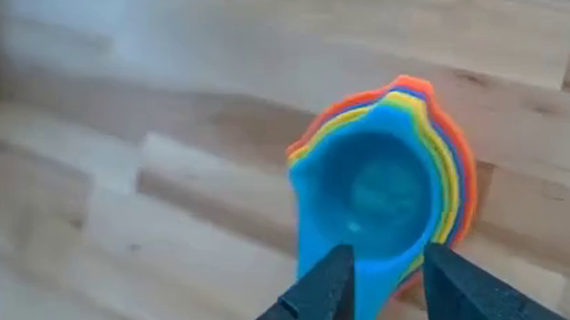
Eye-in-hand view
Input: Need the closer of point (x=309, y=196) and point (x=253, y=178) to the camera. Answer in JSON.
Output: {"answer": "point (x=309, y=196)"}
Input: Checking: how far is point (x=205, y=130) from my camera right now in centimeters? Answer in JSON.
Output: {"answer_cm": 30.6}
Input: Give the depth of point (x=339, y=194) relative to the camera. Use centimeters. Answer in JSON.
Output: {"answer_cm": 19.6}
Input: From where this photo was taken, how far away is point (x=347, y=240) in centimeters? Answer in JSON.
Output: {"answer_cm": 19.3}
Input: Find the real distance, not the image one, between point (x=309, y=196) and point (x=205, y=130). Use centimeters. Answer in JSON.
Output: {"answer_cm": 13.3}
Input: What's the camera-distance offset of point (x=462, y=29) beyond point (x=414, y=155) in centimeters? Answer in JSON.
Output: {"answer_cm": 5.4}
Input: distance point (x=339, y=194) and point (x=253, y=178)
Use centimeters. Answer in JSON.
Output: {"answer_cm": 10.2}
